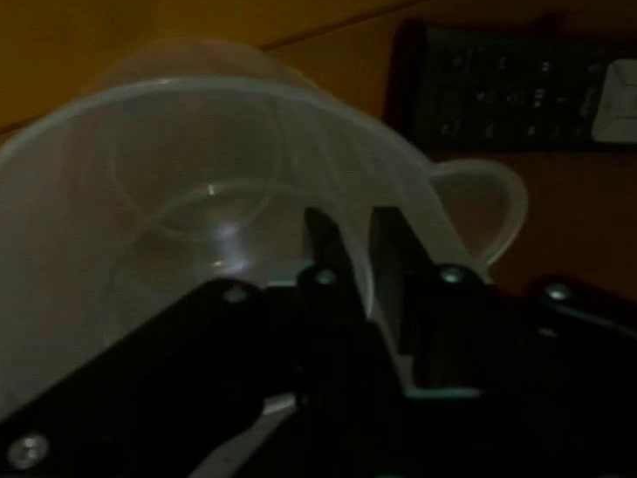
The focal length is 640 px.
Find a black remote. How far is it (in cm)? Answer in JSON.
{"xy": [492, 91], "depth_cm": 24.3}
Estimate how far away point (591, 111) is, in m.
0.249
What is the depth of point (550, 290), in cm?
12.0
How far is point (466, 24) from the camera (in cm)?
25.9
